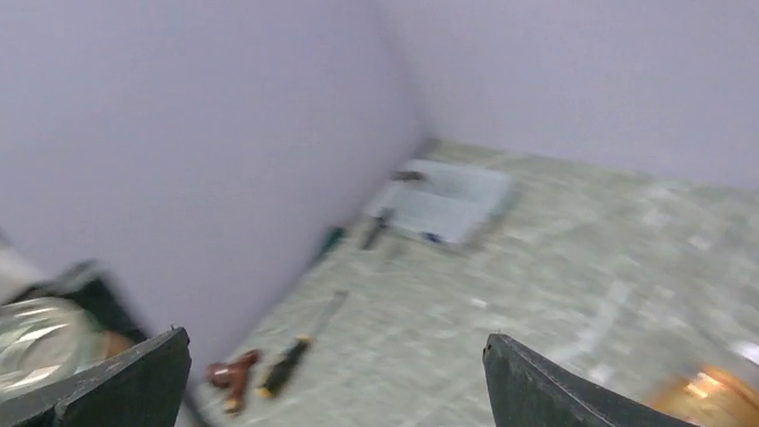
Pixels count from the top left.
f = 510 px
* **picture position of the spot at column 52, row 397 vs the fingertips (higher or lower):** lower
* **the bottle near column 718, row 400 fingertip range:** 39.1 cm
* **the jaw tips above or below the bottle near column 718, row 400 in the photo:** above
